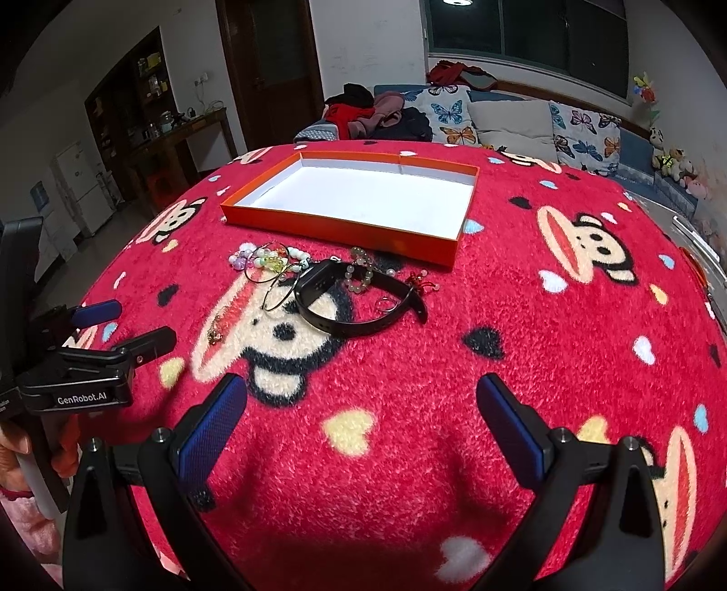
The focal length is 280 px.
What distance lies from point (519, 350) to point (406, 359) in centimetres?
8.5

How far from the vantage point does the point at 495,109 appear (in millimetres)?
1311

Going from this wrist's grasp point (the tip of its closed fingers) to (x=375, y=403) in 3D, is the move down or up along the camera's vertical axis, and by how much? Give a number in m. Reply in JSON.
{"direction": "down", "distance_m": 0.030}

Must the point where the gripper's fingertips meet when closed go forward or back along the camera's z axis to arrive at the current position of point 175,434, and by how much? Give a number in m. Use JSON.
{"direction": "back", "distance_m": 0.065}

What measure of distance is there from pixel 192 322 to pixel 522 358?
280mm

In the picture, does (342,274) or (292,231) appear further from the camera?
(292,231)

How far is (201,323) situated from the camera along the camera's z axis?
0.224 meters

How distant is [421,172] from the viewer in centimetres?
36.9

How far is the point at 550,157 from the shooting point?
129.5cm

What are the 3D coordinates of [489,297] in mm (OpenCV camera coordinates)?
(105, 1, 219)

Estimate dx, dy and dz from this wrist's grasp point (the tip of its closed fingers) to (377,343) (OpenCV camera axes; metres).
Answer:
(0.008, -0.003, 0.066)

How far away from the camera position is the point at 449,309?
0.702ft

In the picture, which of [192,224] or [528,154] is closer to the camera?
[192,224]

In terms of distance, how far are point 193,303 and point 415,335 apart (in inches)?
8.39

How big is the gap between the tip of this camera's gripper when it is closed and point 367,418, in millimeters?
47

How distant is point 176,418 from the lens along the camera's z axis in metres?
0.160

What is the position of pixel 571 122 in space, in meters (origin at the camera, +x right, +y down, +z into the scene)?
(1.324, -1.114, 1.145)

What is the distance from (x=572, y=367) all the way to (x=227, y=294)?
302 millimetres

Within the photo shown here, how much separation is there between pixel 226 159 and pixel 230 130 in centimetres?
34.7

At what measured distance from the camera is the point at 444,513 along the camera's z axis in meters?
0.112

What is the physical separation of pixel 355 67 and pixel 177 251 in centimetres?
203.6

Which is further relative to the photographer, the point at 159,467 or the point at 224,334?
the point at 224,334

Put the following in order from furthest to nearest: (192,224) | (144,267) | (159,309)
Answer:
(192,224) → (144,267) → (159,309)

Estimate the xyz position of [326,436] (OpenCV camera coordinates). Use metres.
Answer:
(-0.023, 0.084, 0.151)

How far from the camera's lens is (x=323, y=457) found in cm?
14.2

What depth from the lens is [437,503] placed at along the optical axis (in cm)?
11.7

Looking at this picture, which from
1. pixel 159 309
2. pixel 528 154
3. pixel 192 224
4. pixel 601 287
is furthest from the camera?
pixel 528 154
